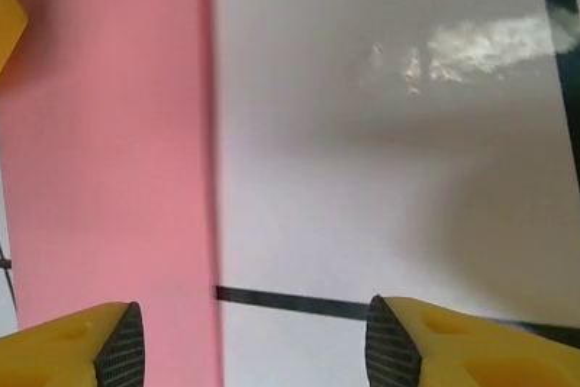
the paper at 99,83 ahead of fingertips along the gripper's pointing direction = 7 cm
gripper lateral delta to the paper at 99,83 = Left: 4 cm
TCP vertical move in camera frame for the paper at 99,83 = Up
